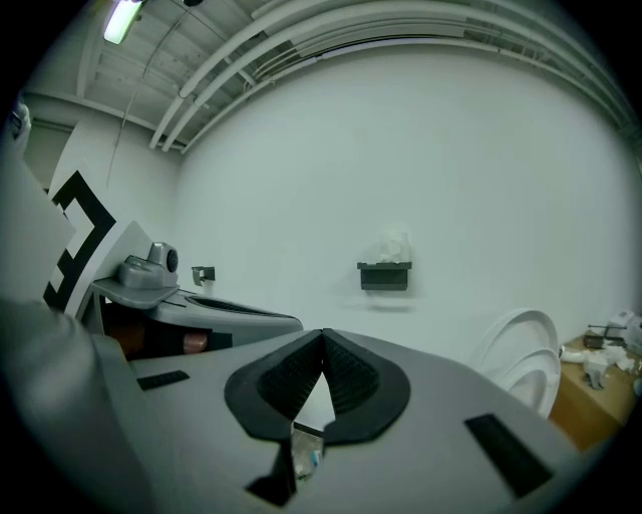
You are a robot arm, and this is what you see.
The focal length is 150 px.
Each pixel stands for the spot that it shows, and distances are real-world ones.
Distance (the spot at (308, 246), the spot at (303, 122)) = 705 mm
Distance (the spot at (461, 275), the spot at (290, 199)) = 786 mm
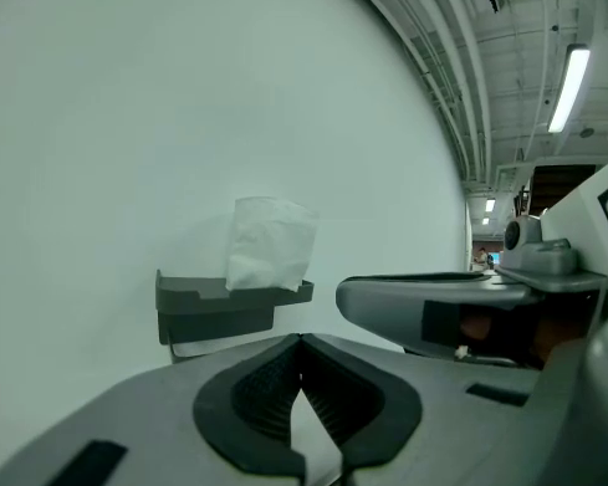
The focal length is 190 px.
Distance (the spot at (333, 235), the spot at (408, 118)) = 829 mm
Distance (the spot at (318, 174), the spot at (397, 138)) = 510 mm
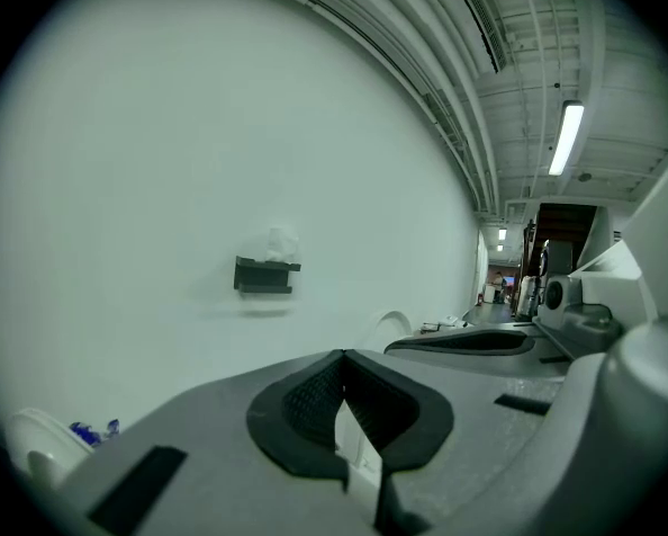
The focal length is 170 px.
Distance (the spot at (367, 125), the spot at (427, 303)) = 1432 mm
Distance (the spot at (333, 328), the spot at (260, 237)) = 484 mm
